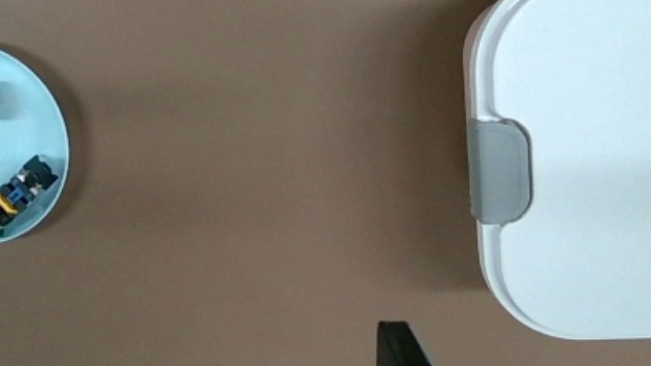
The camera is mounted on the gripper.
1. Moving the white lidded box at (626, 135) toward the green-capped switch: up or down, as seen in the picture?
Down.
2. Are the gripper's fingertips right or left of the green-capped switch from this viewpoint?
Right.
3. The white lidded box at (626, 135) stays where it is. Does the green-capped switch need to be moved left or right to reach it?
Right.
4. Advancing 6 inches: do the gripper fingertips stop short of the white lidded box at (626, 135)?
Yes.
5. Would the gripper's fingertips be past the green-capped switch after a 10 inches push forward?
No.
